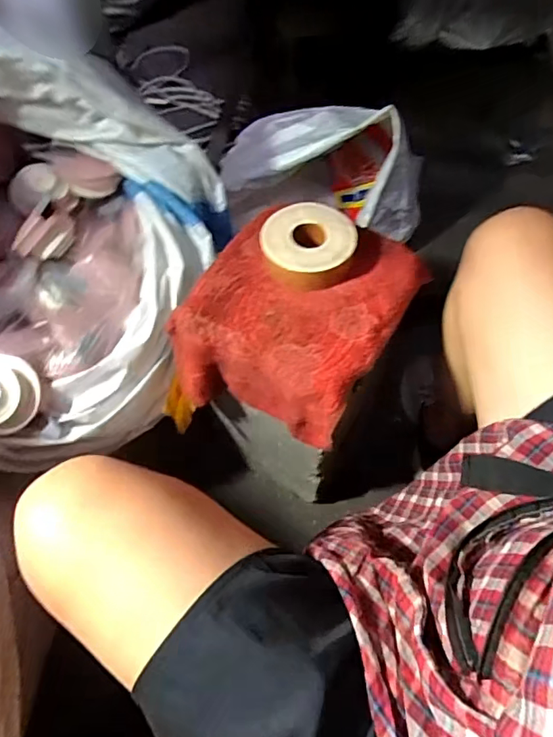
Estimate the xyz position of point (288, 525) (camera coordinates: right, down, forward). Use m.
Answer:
(0.021, 0.253, 0.821)

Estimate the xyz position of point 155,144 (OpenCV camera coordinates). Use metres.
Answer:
(-0.152, -0.284, 0.646)

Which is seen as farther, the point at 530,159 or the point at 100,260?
the point at 530,159

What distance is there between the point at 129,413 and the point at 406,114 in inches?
53.16

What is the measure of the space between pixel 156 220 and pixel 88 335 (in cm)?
18.5

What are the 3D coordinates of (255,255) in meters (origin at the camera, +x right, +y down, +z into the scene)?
(-0.023, -0.126, 0.565)

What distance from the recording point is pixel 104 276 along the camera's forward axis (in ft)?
2.077

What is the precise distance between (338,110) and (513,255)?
539 mm

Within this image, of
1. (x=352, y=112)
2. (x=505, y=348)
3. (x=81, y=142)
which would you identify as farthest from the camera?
(x=352, y=112)

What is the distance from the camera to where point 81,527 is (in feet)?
1.144

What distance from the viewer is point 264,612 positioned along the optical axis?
1.077 feet

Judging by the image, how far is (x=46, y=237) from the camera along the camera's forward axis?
63.8 centimetres

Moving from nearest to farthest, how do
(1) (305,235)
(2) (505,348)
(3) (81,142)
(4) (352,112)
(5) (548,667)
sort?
(5) (548,667), (2) (505,348), (1) (305,235), (3) (81,142), (4) (352,112)

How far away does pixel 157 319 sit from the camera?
602 millimetres

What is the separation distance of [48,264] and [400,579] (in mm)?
548

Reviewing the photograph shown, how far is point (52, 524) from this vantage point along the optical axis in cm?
35.3

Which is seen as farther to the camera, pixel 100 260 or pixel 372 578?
pixel 100 260

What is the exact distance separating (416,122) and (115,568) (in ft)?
5.009

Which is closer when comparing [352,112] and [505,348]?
[505,348]

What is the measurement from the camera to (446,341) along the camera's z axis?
23.33 inches

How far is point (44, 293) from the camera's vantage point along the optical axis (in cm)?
64.1

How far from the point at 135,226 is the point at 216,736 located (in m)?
0.573

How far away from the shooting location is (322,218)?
548 mm
